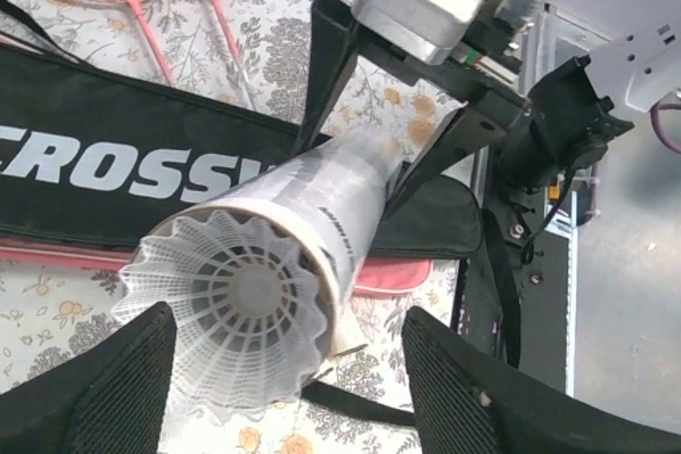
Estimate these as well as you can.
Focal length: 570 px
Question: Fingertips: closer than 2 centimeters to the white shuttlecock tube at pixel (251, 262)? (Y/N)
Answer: N.

